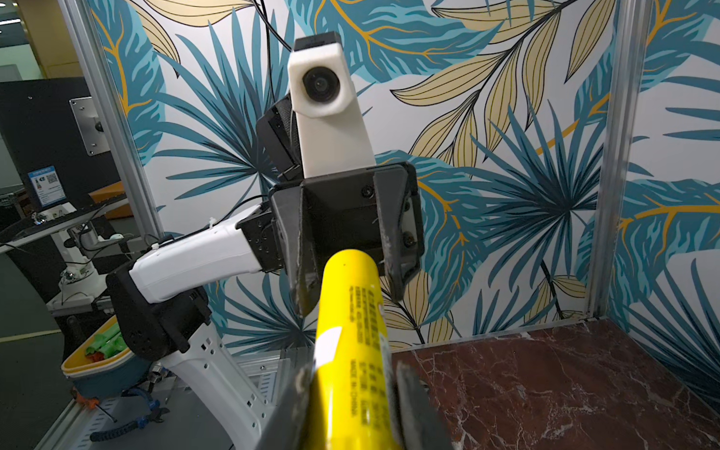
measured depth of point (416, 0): 22.1 inches
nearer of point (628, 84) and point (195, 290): point (195, 290)
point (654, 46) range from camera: 23.6 inches
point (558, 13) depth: 23.6 inches
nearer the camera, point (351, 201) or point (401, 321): point (351, 201)
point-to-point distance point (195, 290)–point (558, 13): 30.4 inches
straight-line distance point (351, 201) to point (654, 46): 29.2 inches
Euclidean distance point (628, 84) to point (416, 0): 18.0 inches
